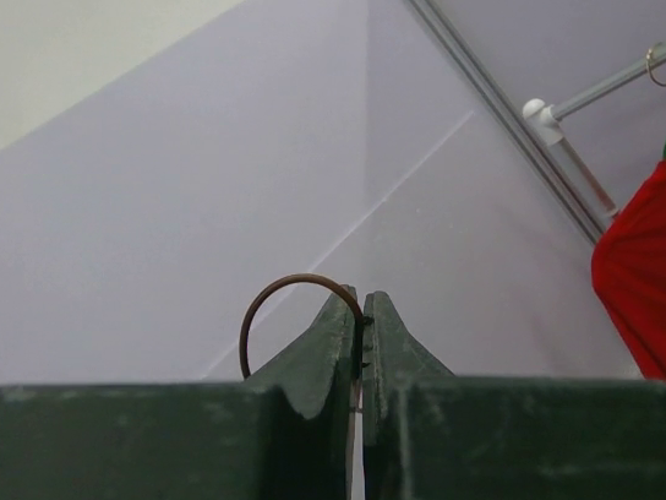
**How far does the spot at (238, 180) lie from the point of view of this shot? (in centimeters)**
73.4 centimeters

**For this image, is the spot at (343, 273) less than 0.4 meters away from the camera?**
No

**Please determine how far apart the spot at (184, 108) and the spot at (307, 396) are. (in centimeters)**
70.9 centimeters

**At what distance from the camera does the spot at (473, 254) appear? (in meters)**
0.871 meters

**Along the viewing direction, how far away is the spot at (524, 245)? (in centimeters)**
91.8 centimeters

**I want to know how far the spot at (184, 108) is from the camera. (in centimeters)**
72.4 centimeters

